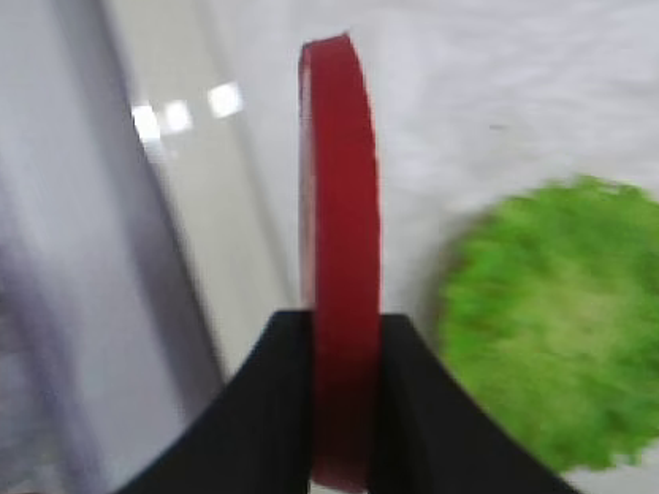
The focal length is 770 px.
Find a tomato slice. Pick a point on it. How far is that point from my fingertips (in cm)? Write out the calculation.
Where the fingertips would meet: pixel (346, 369), depth ≈ 12.1 cm
Tomato slice: pixel (341, 307), depth ≈ 10.1 cm
Ahead = object depth − fingertip depth = 10.1 − 12.1 = -2.0 cm
Right of the fingertips ≈ -0.1 cm
Down from the fingertips ≈ -1.3 cm
Total distance = √(ahead² + right² + down²) = √((-2.0)² + (-0.1)² + (-1.3)²) = 2.4 cm
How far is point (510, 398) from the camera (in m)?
0.292
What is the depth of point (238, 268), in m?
0.295
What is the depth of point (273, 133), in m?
0.295
